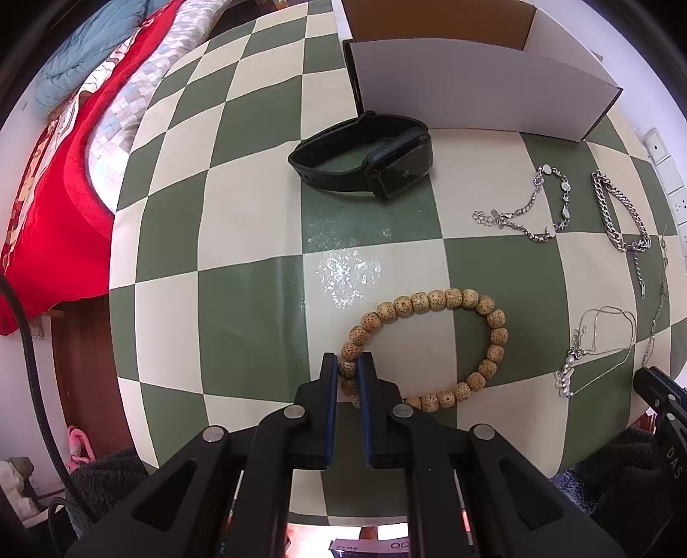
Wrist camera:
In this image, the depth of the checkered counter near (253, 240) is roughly 14.6 centimeters.
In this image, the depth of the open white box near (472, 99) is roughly 10.6 centimeters.
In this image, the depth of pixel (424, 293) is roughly 12.5 centimeters.
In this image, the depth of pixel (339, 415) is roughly 12.6 centimeters.
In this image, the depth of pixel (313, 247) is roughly 13.9 centimeters.
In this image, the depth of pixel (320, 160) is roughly 14.1 centimeters.
